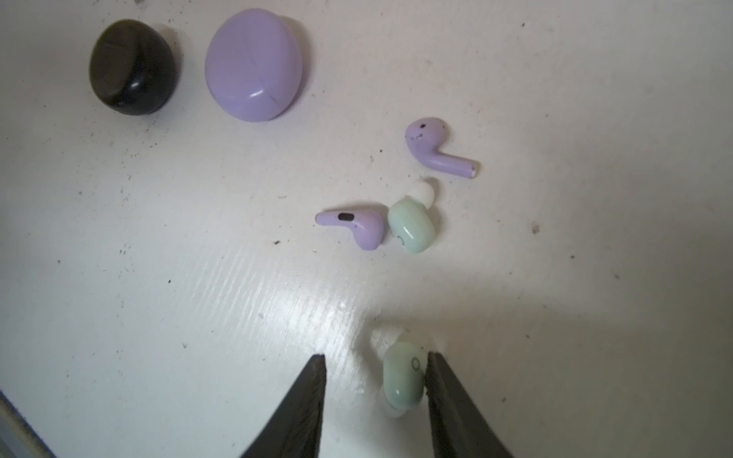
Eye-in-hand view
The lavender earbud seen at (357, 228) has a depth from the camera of 4.1 inches.
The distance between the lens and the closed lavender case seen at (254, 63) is 4.5 inches.
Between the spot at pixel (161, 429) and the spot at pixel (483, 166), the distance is 7.9 inches.
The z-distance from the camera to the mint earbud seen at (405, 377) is 3.9 inches.
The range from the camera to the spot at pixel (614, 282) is 3.7 inches.
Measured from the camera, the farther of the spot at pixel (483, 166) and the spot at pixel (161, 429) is the spot at pixel (161, 429).
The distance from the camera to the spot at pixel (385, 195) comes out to 4.5 inches.
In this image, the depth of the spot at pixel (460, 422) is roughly 2.5 inches.
